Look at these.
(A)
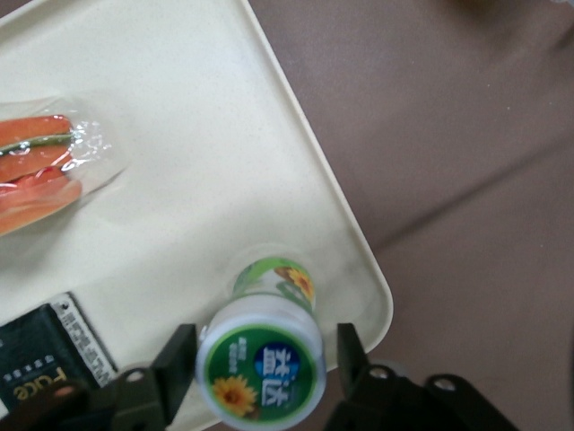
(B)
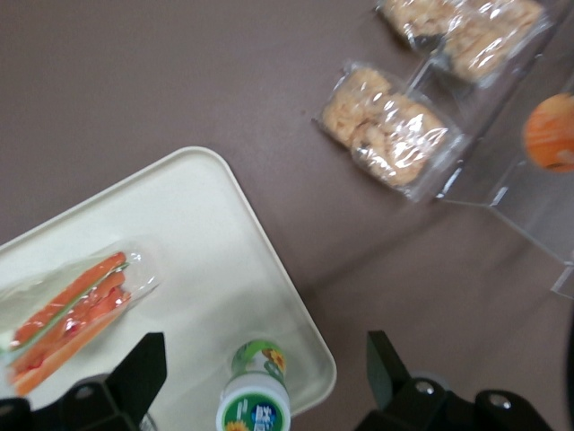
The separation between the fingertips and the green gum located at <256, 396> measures 4.7 inches.
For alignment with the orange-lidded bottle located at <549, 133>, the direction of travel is right.
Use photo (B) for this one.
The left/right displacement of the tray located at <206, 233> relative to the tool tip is 2.7 inches left.
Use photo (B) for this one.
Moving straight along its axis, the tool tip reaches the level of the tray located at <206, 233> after 6.6 inches.
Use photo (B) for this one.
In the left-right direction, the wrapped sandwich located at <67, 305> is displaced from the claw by 6.2 inches left.
